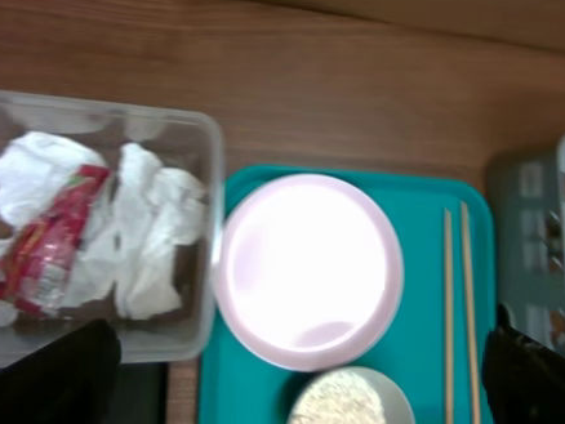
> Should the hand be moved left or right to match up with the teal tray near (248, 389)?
left
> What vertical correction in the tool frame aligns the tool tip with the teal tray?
down 269 mm
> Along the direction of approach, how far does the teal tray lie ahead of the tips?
approx. 202 mm
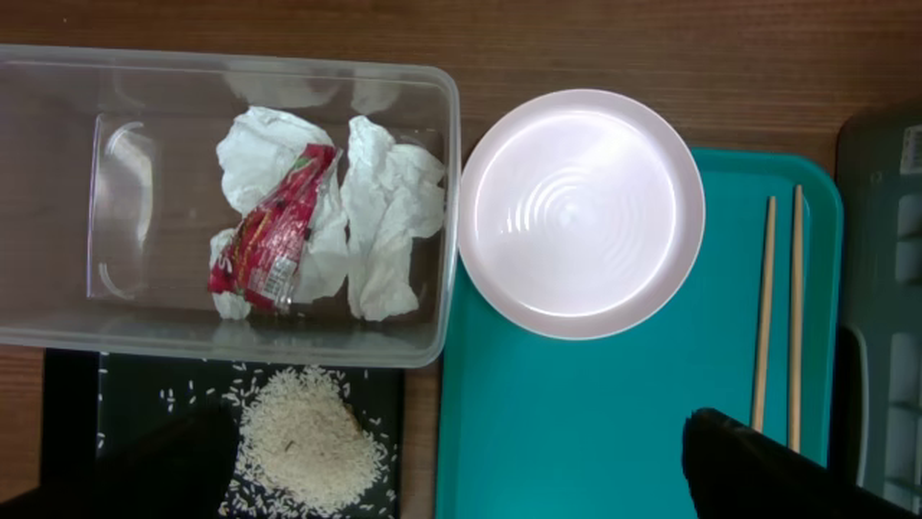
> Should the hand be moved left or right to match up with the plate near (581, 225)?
right
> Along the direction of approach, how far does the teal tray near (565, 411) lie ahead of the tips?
approx. 217 mm
